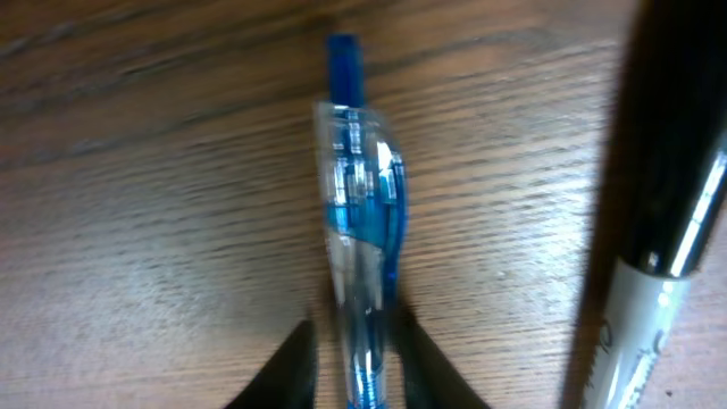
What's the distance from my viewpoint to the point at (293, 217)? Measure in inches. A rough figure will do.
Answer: Somewhere near 3 in.
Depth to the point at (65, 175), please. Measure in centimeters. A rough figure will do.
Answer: The depth is 8 cm.
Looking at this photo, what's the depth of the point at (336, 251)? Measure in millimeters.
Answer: It's roughly 75 mm from the lens.
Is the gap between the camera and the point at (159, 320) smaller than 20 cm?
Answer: Yes
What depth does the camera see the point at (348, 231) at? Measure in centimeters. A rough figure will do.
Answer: Maybe 7 cm.
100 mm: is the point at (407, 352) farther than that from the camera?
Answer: No
